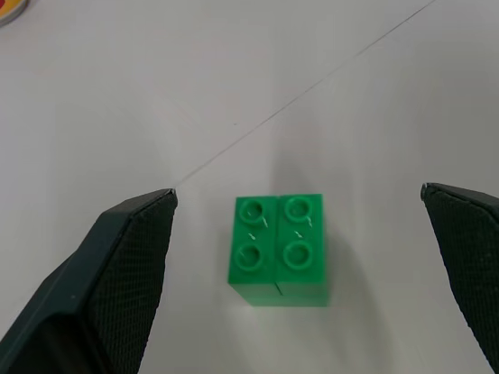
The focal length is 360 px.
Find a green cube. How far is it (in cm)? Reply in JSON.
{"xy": [278, 267], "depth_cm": 11.4}
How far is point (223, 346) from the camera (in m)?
0.134
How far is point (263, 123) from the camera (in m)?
0.193
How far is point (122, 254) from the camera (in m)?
0.067
